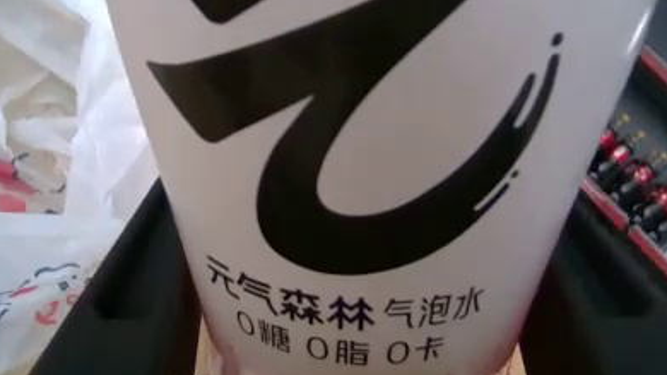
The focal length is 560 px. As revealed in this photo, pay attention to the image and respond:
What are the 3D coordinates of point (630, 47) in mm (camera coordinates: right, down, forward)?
(32, -15, 62)

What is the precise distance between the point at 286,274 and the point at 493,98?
34 millimetres

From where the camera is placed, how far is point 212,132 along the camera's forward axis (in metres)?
0.063

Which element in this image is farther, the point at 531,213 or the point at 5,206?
the point at 5,206

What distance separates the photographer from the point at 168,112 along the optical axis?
0.212ft

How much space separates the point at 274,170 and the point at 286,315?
2.4cm

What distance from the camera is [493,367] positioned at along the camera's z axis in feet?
0.306

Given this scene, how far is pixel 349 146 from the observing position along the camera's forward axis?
0.198 feet

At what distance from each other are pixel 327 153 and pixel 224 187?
0.014m

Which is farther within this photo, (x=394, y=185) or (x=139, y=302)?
(x=139, y=302)

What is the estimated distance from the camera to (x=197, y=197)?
7.1cm

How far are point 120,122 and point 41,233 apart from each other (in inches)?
5.22

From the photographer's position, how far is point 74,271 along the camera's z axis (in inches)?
10.06

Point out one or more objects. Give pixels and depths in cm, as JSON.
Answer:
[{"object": "white label", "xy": [363, 120], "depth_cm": 5.8}]

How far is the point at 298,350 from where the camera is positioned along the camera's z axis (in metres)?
0.082

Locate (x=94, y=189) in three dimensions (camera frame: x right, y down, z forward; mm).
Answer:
(-148, 1, 346)

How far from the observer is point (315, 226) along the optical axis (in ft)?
0.221
